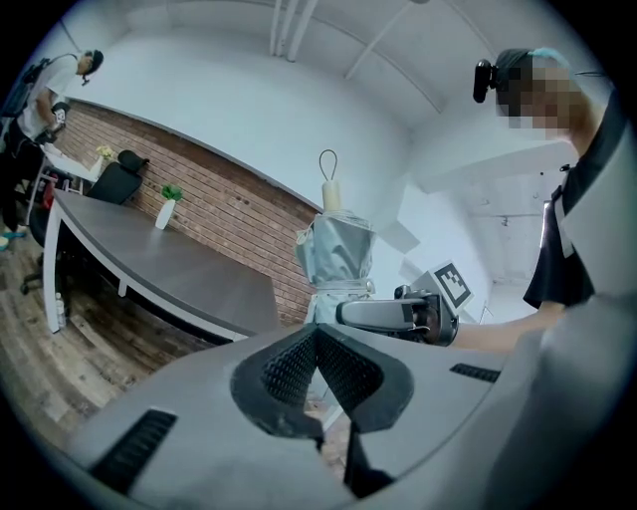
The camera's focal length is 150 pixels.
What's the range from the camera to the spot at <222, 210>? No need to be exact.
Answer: 103 centimetres
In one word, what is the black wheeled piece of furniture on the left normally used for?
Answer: Sitting
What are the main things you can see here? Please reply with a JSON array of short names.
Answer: ["folded umbrella", "gripper", "desk", "office chair", "white vase with green plant", "brick wall", "black-and-white marker", "people"]
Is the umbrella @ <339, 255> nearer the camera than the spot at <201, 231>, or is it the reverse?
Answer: the umbrella @ <339, 255>
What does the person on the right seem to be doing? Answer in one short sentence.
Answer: They seem to be handling a folded umbrella with hand-held grippers.
